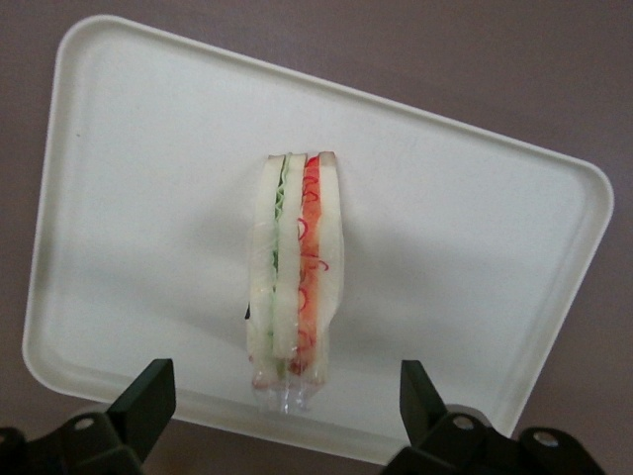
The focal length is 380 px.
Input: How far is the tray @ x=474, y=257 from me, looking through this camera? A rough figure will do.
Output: It's 28 centimetres away.
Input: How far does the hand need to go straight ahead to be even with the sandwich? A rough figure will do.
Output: 5 centimetres from the fingertips.
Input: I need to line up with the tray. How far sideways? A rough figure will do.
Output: Roughly 13 centimetres right.
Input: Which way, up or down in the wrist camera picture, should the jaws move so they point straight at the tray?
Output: Shift up, then it points at the tray.
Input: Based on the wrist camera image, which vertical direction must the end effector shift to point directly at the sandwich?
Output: Nudge it up.
